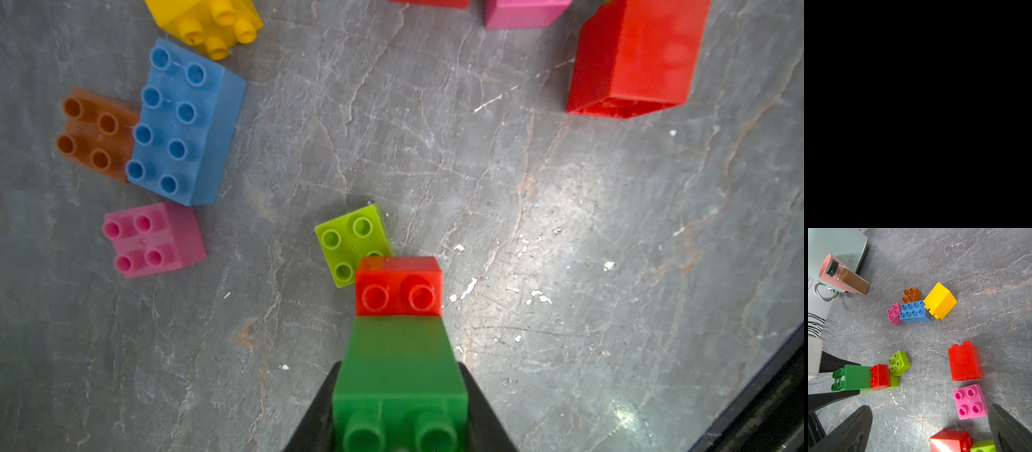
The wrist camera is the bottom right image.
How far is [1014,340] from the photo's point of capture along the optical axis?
14.6 centimetres

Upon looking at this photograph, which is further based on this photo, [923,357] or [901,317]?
[901,317]

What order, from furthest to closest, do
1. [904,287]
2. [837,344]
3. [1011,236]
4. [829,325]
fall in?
[829,325] > [837,344] > [904,287] > [1011,236]

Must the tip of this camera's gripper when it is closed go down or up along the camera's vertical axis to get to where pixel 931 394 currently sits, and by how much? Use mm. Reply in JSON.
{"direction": "down", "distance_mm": 30}

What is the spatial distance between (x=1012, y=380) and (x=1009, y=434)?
3.51 inches

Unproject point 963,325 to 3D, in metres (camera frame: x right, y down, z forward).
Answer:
(0.069, -0.021, 0.192)

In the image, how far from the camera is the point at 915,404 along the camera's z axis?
21.1 cm

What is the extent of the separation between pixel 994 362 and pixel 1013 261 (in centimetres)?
13.7

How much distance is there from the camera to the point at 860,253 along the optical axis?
489 millimetres

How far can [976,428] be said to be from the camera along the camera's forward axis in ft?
0.49

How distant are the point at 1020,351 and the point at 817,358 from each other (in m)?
0.20

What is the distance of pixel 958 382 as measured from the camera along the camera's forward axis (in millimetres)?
176

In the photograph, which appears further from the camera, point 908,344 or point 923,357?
point 908,344

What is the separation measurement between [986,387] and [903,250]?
14.83 inches

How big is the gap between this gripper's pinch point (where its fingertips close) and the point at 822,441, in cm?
6.3

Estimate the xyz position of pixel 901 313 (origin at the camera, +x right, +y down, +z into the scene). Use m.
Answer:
(-0.036, -0.050, 0.258)

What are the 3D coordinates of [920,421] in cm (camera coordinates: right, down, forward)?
(0.2, 11.9, 19.8)

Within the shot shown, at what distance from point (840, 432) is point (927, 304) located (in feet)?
0.58

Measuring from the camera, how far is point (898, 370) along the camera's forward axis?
22.7 cm

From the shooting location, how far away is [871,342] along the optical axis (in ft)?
1.11

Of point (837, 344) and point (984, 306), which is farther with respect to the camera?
point (837, 344)

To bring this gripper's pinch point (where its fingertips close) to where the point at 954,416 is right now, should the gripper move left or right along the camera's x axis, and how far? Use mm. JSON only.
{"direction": "right", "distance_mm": 40}

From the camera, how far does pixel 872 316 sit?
368 millimetres

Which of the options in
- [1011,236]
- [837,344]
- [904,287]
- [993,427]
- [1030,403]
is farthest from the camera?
[837,344]

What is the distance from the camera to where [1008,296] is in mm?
161

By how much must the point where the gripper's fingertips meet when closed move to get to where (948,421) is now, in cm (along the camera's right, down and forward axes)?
(3.2, 5.6, 7.7)

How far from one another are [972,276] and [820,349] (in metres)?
0.22
